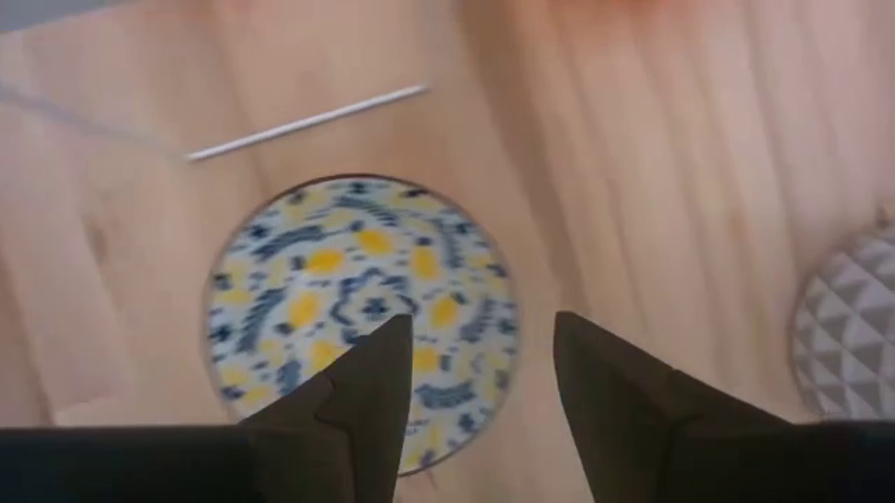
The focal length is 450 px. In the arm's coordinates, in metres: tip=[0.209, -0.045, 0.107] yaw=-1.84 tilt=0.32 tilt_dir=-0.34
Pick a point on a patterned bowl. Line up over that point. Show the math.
Patterned bowl: pixel (358, 252)
Spot straight below the gripper: (462, 287)
Error right in the image ≈ -0.049 m
Error up in the image ≈ 0.016 m
Image right, in the arm's axes = (cos(yaw), sin(yaw)) = (cos(-1.84), sin(-1.84)) = (-0.266, -0.964)
Image up, in the arm's axes = (-sin(yaw), cos(yaw)) = (0.964, -0.266)
Move = error right × image right + error up × image up = -0.049 × (-0.266, -0.964) + 0.016 × (0.964, -0.266) = (0.028, 0.043) m
Target = tip + move = (0.209, -0.045) + (0.028, 0.043) = (0.237, -0.002) m
Length of the move = √(0.028² + 0.043²) = 0.051 m
Lined up before the move (within 0.02 m)? 0.051 ≥ 0.02, so no
